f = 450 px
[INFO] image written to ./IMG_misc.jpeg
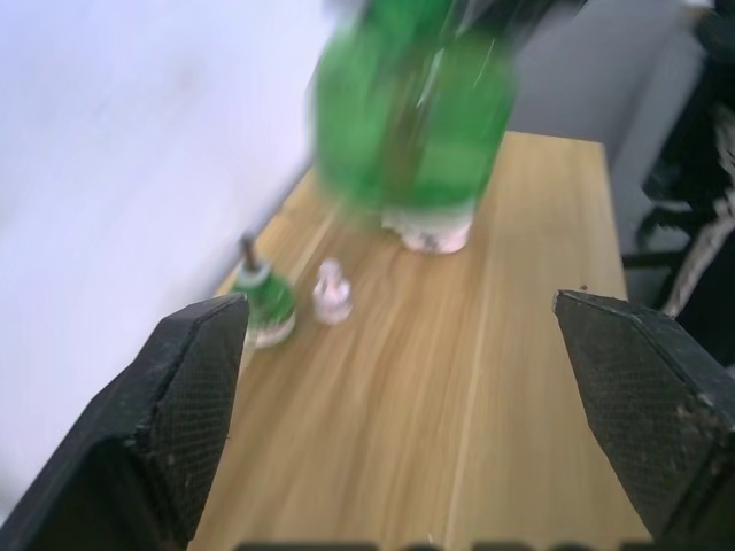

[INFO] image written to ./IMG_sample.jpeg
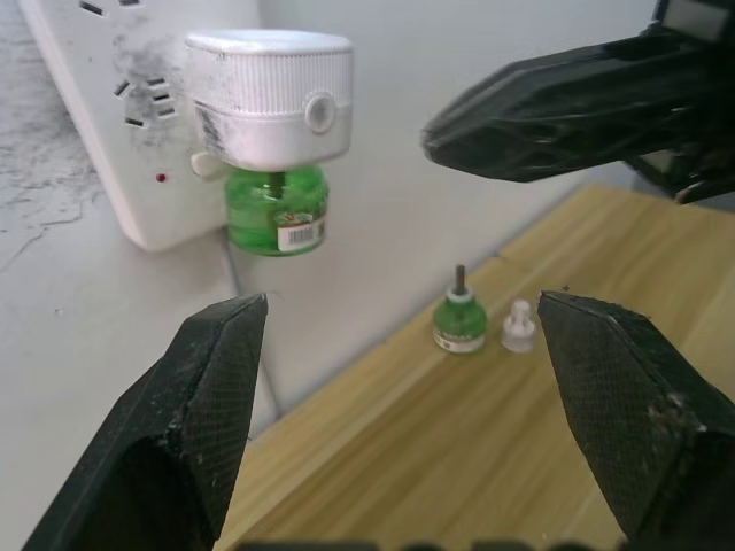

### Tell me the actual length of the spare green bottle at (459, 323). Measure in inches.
2.9 inches

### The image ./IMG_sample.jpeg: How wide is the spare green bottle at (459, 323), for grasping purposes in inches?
1.6 inches

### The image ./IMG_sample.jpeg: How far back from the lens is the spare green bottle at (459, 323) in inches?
14.5 inches

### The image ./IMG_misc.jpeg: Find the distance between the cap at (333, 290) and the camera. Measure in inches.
11.9 inches

